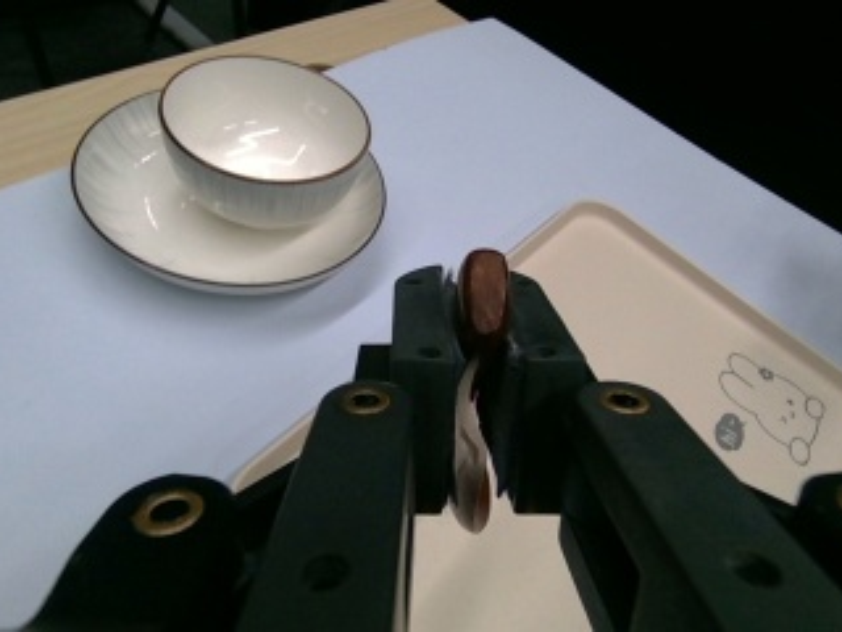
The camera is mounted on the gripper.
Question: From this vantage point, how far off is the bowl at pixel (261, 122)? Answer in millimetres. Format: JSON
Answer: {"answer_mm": 358}

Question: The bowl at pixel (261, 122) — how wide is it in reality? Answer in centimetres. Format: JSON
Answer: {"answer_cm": 11.2}

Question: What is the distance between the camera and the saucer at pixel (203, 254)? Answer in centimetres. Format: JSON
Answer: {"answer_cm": 33.2}

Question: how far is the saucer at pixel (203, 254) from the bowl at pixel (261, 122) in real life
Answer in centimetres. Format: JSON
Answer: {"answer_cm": 9.3}

